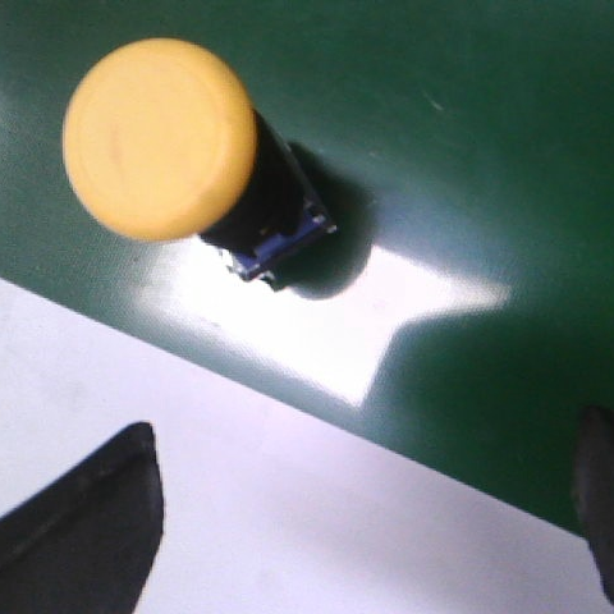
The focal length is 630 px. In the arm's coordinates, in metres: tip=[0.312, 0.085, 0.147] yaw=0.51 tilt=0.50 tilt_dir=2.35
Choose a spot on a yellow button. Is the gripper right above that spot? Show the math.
Yellow button: at (157, 124)
Spot straight below the gripper: (407, 430)
Offset right in the image ≈ -0.032 m
Offset up in the image ≈ 0.059 m
Image right, in the arm's axes = (cos(yaw), sin(yaw)) = (cos(0.51), sin(0.51)) = (0.873, 0.488)
Image up, in the arm's axes = (-sin(yaw), cos(yaw)) = (-0.488, 0.873)
Move = offset right × image right + offset up × image up = -0.032 × (0.873, 0.488) + 0.059 × (-0.488, 0.873) = (-0.057, 0.036) m
New position = tip + move = (0.312, 0.085) + (-0.057, 0.036) = (0.255, 0.121) m
Length of the move = √((-0.057)² + 0.036²) = 0.067 m
Lined up (within 0.02 m)? 0.067 ≥ 0.02, so no
